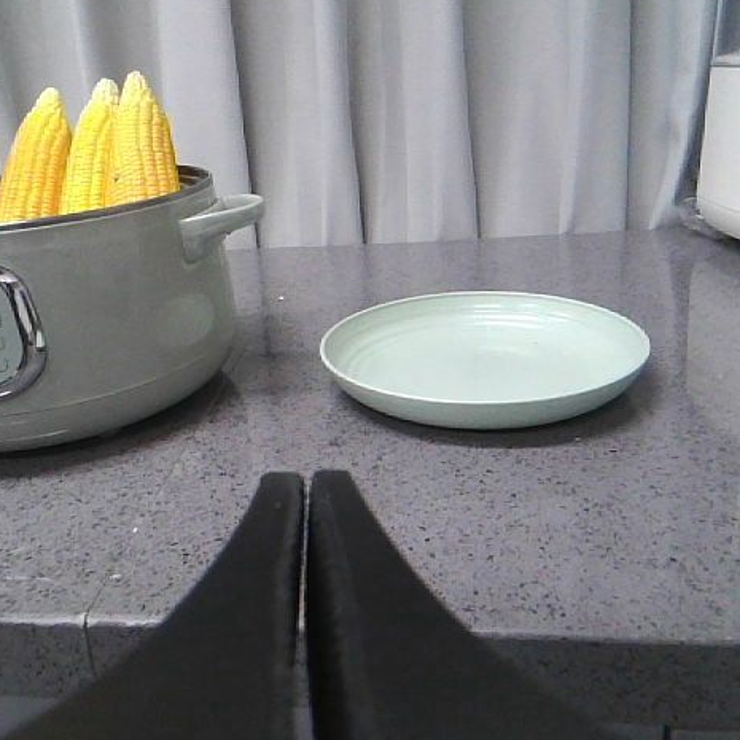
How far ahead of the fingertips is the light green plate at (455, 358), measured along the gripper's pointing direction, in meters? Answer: Still 0.378 meters.
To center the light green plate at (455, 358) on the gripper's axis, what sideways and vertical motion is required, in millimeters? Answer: You'd move 102 millimeters right and 132 millimeters down.
